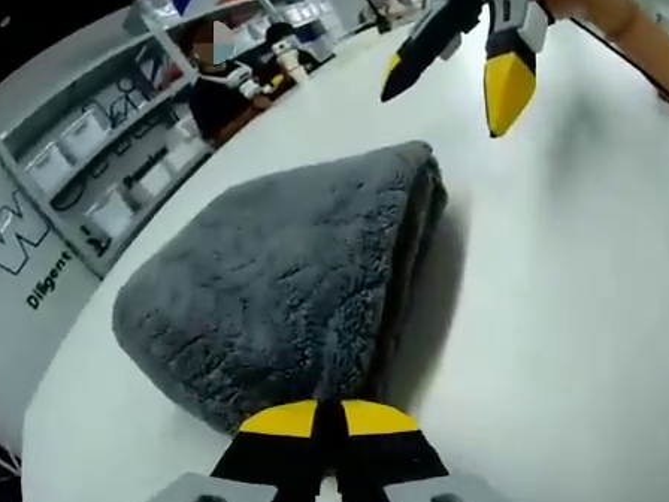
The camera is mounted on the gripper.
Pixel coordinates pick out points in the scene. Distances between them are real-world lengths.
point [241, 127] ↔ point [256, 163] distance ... 88.1 centimeters
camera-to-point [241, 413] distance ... 12.1 centimeters
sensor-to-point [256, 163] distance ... 58.0 centimeters
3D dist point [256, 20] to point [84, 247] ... 296.8 centimeters
